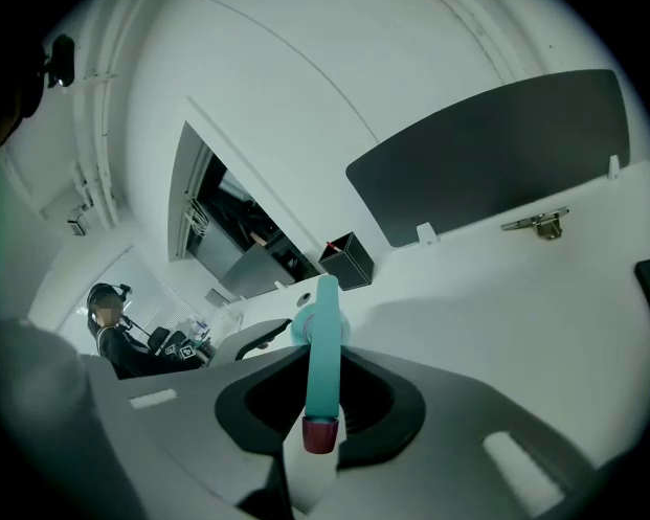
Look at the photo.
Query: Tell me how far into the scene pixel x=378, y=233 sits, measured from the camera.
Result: About 629mm
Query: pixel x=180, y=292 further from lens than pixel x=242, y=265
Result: Yes
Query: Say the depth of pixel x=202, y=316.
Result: About 1802mm
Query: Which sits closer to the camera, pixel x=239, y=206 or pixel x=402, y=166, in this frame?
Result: Pixel x=402, y=166
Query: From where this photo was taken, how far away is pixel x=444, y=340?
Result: About 187mm
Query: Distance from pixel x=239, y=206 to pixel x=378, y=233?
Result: About 1241mm
